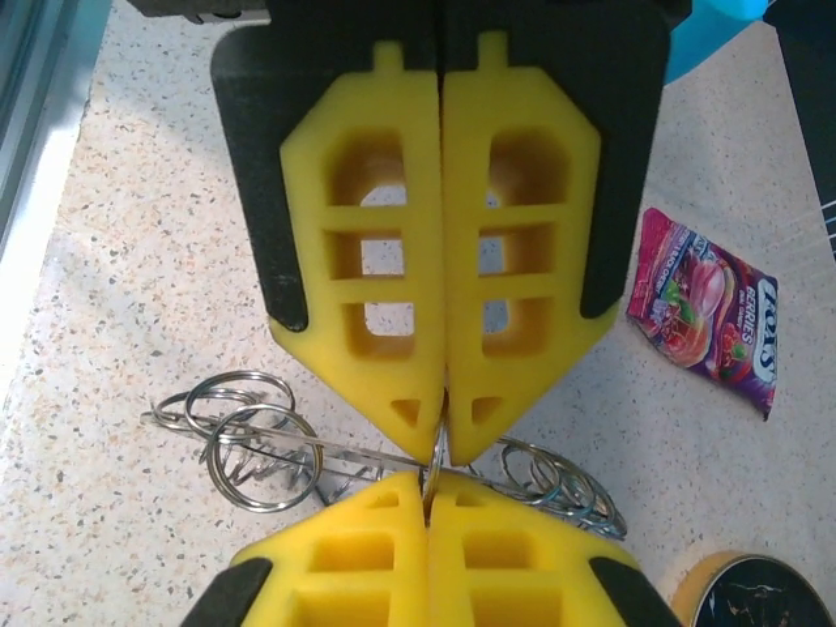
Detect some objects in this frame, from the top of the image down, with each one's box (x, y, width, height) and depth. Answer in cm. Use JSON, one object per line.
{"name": "pink candy packet", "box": [628, 208, 149, 211], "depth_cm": 41.2}
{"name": "round tin can", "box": [671, 551, 164, 76], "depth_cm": 34.9}

